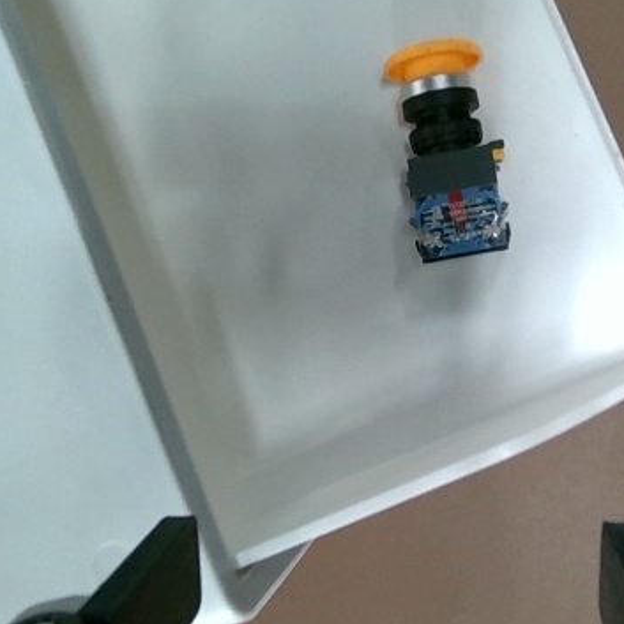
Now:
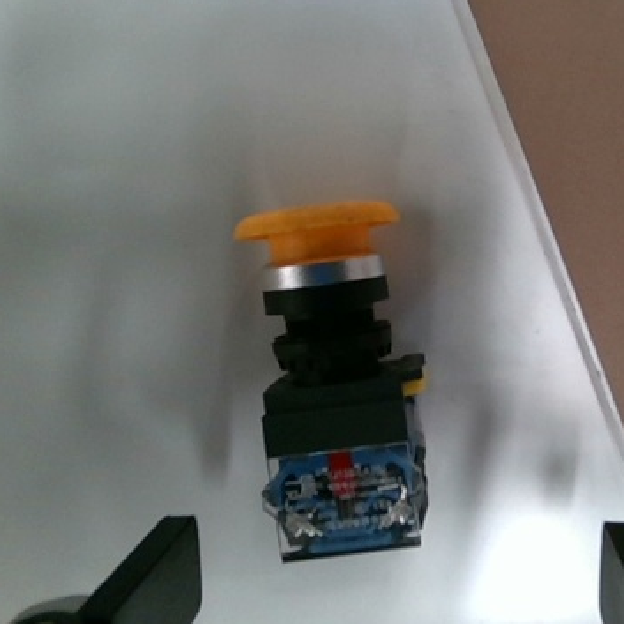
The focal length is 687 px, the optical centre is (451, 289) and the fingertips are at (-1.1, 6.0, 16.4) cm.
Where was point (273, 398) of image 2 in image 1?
[412, 161]
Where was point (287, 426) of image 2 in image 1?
[422, 177]
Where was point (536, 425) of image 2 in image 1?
[579, 196]
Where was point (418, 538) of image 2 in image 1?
[505, 245]
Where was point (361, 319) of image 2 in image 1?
[463, 113]
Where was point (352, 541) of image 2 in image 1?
[465, 248]
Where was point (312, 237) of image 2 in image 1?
[433, 59]
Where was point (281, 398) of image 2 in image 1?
[417, 161]
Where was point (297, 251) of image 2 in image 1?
[424, 70]
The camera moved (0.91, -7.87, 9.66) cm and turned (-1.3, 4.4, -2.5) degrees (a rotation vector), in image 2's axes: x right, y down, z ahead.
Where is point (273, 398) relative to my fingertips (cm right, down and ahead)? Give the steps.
Same point in image 1: (412, 161)
Lens distortion: small
Corrected for the turn = (412, 161) rotated by (1.3, -4.4, 2.5) degrees = (365, 141)
Shift in y = 141 - 398 = -257 px
Pixels from centre = 141 - 289 = -148 px
Depth = (focal length * move down - pixels from centre * move ahead) / shift = (687 * (-7.87) - (-148) * 9.66) / (-257) = (-5406.69 - (-1429.68)) / (-257) = -3977.01 / (-257) = 15.5 cm
Right of the camera = (x - centre x) * depth / focal length = (273 - 451) * 15.5 / 687 = -4.0 cm
Down from the camera = (y - centre y) * depth / focal length = (398 - 289) * 15.5 / 687 = 2.5 cm
Offset = (right, down, depth) - fingertips = (-4.0, 2.5, 15.5) - (-1.1, 6.0, 16.4) = (-2.9, -3.5, -0.9) cm
Would the fingertips close on that exact spot? no
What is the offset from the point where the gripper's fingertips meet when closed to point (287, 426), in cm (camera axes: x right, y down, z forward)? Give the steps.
Same point in image 1: (422, 177)
Lens distortion: small
Corrected for the turn = (422, 177) rotated by (1.3, -4.4, 2.5) degrees = (374, 158)
Shift in y = 158 - 426 = -268 px
Pixels from centre = 158 - 289 = -131 px
Depth = (focal length * move down - pixels from centre * move ahead) / shift = (687 * (-7.87) - (-131) * 9.66) / (-268) = (-5406.69 - (-1265.46)) / (-268) = -4141.23 / (-268) = 15.5 cm
Right of the camera = (x - centre x) * depth / focal length = (287 - 451) * 15.5 / 687 = -3.7 cm
Down from the camera = (y - centre y) * depth / focal length = (426 - 289) * 15.5 / 687 = 3.1 cm
Offset = (right, down, depth) - fingertips = (-3.7, 3.1, 15.5) - (-1.1, 6.0, 16.4) = (-2.6, -2.9, -0.9) cm
Would the fingertips close on that exact spot? no
